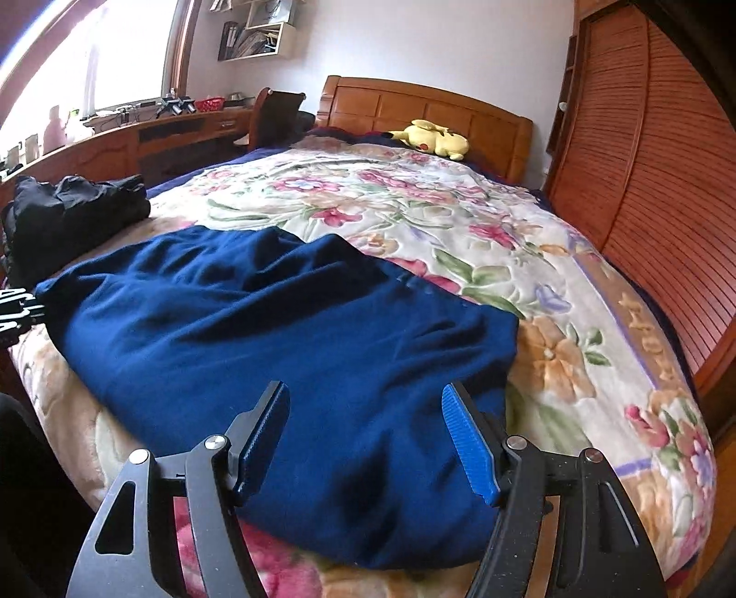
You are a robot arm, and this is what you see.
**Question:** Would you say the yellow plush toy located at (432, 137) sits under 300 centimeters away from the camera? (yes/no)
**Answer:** Yes

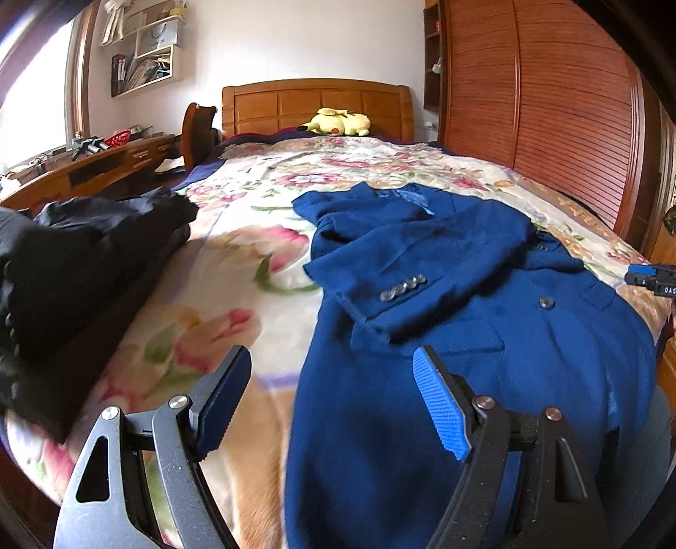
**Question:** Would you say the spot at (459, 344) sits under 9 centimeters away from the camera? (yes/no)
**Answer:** No

